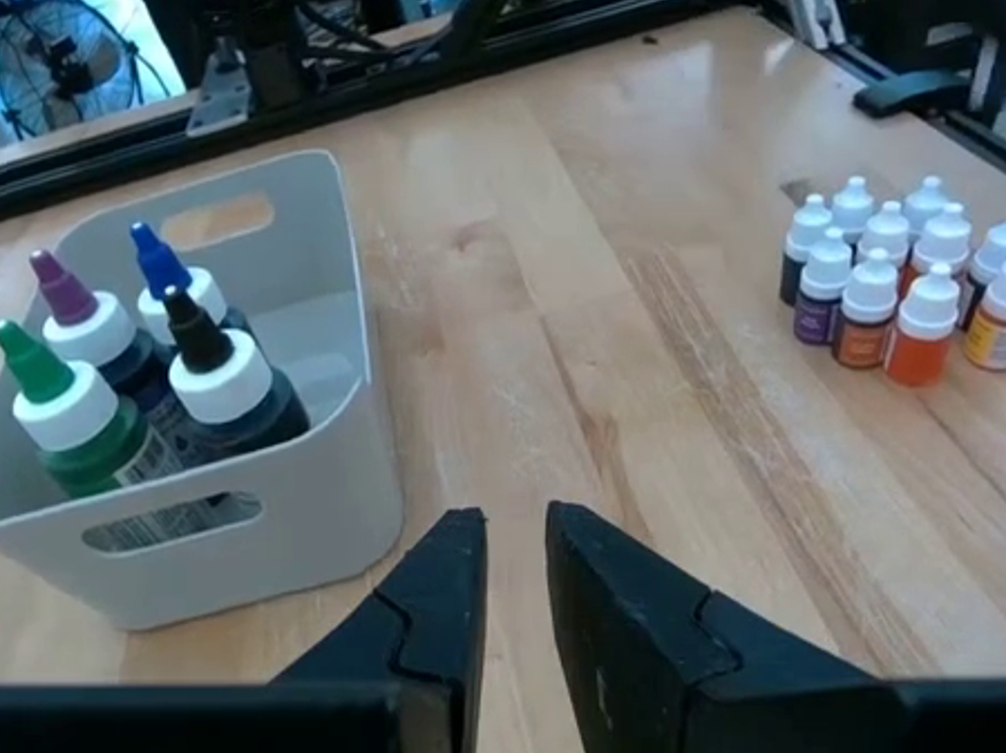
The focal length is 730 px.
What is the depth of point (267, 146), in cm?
55.9
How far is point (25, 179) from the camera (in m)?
0.595
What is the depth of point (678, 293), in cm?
33.4
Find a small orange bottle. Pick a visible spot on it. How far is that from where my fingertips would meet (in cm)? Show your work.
Where the fingertips would meet: at (508, 522), depth ≈ 11.0 cm
Small orange bottle: at (919, 345), depth ≈ 25.5 cm
Ahead = object depth - fingertip depth = 25.5 - 11.0 = 14.5 cm
Right of the fingertips ≈ 16.0 cm
Down from the fingertips ≈ -3.7 cm
Straight-line distance = √(ahead² + right² + down²) = √(14.5² + 16.0² + (-3.7)²) = 21.9 cm
